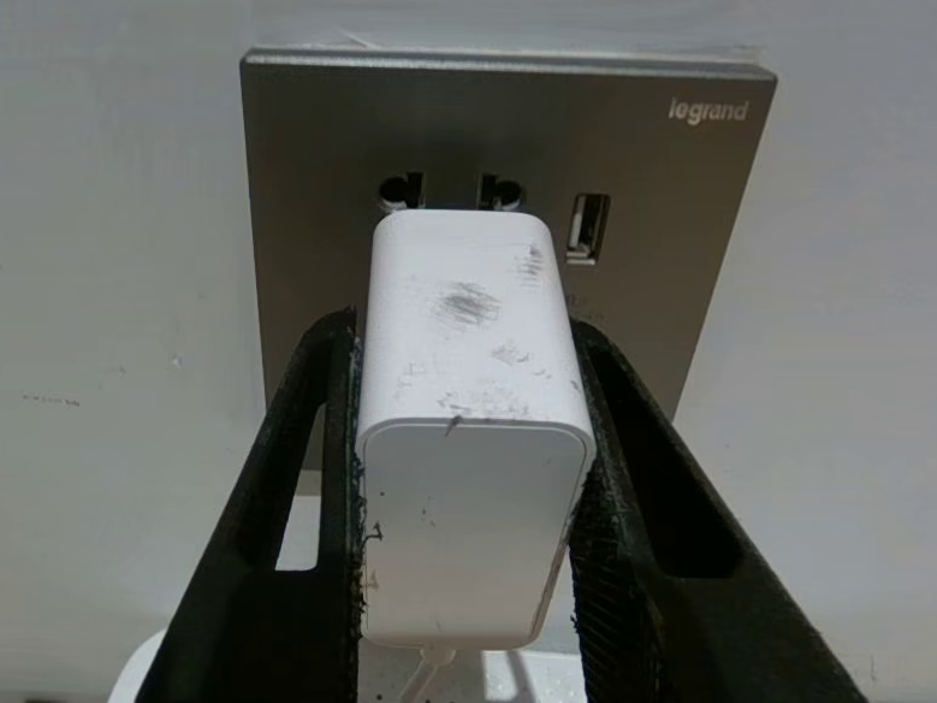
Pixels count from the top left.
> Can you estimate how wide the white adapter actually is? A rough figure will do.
3 cm
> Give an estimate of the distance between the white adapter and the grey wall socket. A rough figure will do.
7 cm
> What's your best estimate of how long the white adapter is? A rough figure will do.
7 cm
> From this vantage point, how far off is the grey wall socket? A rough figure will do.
14 cm
